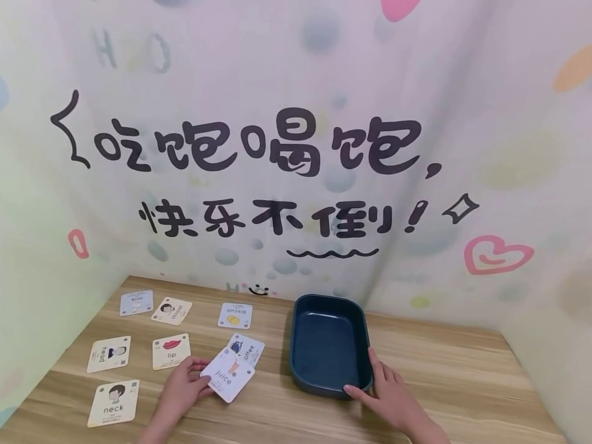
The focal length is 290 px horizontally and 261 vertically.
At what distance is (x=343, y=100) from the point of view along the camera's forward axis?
475mm

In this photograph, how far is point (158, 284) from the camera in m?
0.80

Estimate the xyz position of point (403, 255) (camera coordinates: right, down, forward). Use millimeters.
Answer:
(237, 83, 690)

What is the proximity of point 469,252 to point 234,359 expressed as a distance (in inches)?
21.97

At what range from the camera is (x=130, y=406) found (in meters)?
0.52

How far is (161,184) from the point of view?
57.9 cm

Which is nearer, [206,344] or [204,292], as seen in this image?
[206,344]

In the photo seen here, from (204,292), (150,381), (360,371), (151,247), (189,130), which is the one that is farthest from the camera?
(204,292)

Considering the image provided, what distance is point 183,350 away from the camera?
2.088ft

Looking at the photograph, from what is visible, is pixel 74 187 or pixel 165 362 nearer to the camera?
pixel 74 187

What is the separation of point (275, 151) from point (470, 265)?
0.51 metres

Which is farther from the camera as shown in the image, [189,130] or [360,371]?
[360,371]

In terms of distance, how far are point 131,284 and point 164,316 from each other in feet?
0.56

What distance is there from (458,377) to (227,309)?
550 mm

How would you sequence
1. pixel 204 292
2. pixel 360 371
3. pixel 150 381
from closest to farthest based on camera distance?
1. pixel 150 381
2. pixel 360 371
3. pixel 204 292

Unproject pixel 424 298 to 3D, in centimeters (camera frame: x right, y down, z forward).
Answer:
(31.4, 20.9, 77.3)

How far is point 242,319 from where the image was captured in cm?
73.3

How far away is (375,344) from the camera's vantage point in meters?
0.76

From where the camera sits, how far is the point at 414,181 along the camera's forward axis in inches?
22.19

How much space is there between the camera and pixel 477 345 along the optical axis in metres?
0.78

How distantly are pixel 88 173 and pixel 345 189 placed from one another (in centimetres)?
50.0

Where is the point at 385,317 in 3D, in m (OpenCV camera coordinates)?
(0.241, 0.288, 0.837)

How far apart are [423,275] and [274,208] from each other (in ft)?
1.30
